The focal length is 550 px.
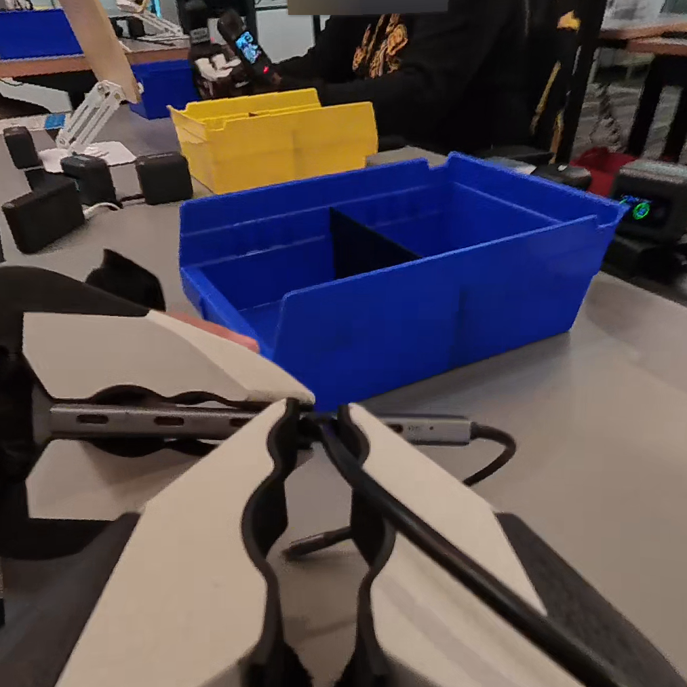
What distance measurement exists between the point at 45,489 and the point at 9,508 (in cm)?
1.5

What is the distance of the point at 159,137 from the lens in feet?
4.513

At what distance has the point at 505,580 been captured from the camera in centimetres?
7.7

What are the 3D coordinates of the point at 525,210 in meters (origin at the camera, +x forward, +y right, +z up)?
(0.522, 0.158, 0.107)

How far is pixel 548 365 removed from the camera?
44.4 centimetres

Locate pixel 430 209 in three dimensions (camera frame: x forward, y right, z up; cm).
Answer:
(60.9, 8.8, 12.7)

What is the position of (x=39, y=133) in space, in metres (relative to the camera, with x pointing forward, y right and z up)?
(1.464, -0.749, 0.489)

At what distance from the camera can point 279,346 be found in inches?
13.31

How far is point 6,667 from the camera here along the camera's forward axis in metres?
0.060

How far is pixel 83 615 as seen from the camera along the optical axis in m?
0.068

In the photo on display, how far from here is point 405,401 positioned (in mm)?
407

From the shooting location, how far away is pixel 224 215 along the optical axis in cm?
50.4

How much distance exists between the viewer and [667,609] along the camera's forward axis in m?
0.249
